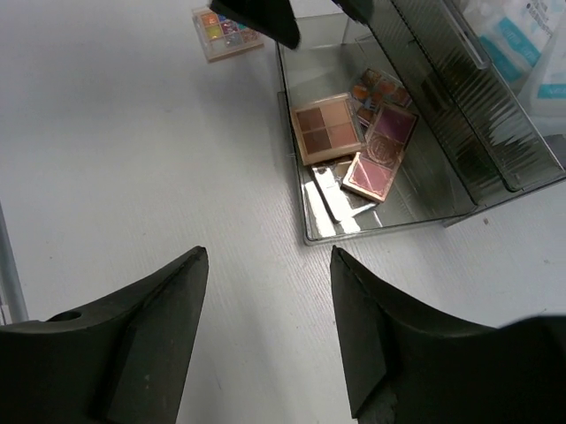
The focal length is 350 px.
Q: Is the multicolour palette @ (374, 168) inside 38 centimetres of the manipulator's finger tips?
[A] Yes
[B] No
A: A
Q: left/right distance from the fingertips to the brown palette @ (327, 128)
[A] 5 centimetres left
[B] 5 centimetres right
A: B
Q: Along the approach axis, how far is the brown palette @ (327, 128) ahead of the jaws?
[A] 15 centimetres
[B] 22 centimetres
[C] 7 centimetres
[D] 10 centimetres
A: B
